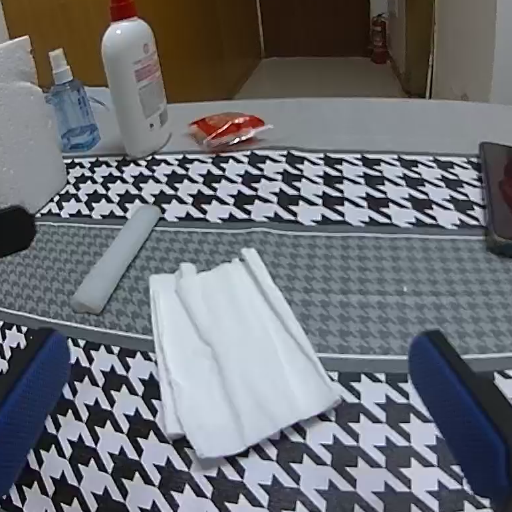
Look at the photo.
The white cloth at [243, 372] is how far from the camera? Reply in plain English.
The camera is 0.185 metres from the white cloth at [243, 372].
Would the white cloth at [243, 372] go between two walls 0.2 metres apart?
yes
